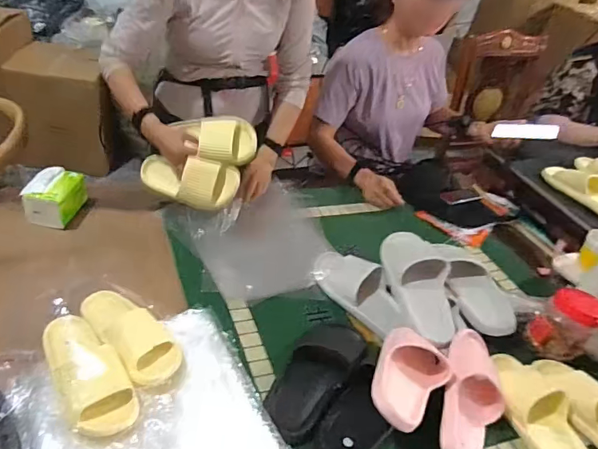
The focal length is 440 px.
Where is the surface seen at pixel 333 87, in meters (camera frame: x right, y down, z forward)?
(0.099, -0.418, 1.385)

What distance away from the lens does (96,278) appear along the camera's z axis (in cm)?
89.9

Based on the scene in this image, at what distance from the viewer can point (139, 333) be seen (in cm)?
73.0

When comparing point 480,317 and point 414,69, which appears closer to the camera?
point 480,317

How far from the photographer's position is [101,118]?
236.6cm

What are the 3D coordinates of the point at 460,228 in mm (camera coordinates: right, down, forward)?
(442, 10, 1319)

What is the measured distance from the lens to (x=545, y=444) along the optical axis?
81.9 cm

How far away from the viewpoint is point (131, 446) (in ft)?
2.06

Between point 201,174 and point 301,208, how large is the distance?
12.08 inches

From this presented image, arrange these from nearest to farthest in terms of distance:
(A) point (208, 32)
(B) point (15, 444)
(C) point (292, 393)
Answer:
(B) point (15, 444)
(C) point (292, 393)
(A) point (208, 32)

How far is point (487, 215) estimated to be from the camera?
139.8 centimetres

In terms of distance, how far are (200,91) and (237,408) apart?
0.81 metres

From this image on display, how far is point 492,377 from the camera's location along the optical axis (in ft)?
2.72

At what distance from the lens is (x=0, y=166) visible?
1094 millimetres

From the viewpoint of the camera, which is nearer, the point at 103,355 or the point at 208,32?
the point at 103,355

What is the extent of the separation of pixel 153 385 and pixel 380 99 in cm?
110.0

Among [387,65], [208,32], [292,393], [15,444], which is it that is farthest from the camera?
[387,65]

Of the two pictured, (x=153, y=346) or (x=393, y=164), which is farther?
(x=393, y=164)

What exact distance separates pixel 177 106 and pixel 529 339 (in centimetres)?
100.2

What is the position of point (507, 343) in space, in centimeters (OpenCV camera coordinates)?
(44.5, 25.9, 104.2)

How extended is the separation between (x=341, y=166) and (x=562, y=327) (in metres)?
0.70

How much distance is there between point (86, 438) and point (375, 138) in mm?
1204

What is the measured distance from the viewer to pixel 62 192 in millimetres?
974
